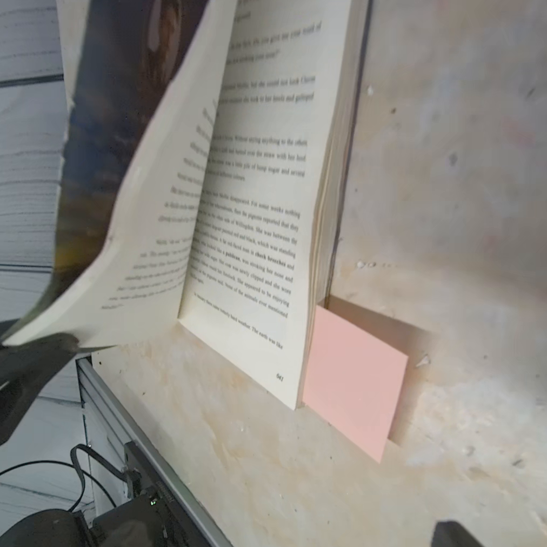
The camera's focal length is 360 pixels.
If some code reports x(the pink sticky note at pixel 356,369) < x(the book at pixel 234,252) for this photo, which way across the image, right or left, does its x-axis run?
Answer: Left.
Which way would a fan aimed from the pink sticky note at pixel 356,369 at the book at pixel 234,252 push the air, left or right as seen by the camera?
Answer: Left.
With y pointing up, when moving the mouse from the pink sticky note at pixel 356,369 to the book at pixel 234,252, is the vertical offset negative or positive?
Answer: Positive.
